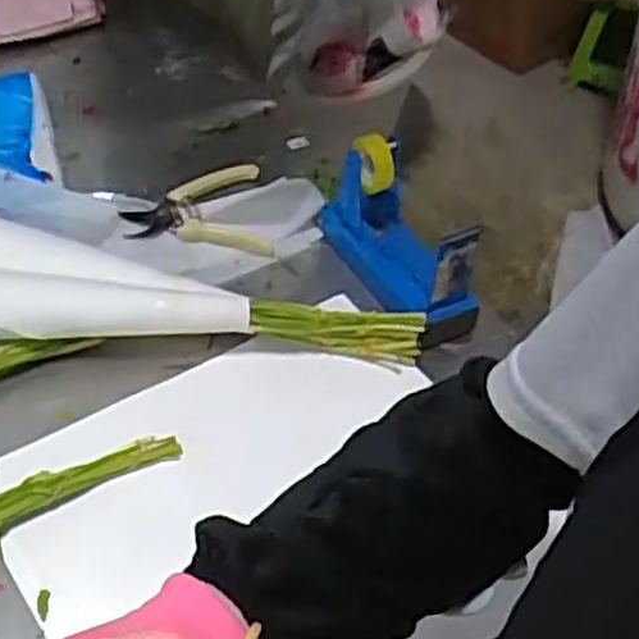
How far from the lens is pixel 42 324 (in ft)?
2.56

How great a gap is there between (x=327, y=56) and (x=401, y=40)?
0.23 meters

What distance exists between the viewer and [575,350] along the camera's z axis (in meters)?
0.34

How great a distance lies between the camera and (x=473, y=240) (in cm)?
81.8

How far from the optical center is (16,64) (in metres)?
1.17

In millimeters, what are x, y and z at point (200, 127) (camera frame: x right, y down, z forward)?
(-152, -234, 1124)

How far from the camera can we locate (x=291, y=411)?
83.3 centimetres

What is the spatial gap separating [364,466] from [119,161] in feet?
2.53

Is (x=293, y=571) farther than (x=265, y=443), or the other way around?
(x=265, y=443)

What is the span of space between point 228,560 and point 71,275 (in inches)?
19.94

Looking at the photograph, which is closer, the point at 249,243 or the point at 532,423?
the point at 532,423

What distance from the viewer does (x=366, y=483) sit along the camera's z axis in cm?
39.7

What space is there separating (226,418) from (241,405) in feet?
0.06

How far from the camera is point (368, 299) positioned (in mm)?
903

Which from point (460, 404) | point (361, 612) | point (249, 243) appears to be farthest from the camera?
point (249, 243)

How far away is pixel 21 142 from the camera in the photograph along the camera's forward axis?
42.61 inches

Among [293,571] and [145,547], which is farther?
[145,547]

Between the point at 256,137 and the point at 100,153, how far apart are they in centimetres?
19.6

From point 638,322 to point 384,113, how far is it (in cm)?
175.3

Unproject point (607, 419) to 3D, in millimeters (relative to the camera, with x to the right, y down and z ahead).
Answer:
(113, 42, 364)

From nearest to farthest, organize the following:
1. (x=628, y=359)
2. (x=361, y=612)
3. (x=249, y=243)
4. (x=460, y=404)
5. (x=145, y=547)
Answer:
(x=628, y=359) < (x=361, y=612) < (x=460, y=404) < (x=145, y=547) < (x=249, y=243)

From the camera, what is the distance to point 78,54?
3.890 feet

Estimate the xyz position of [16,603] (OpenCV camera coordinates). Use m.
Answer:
(-0.241, 0.225, 0.642)
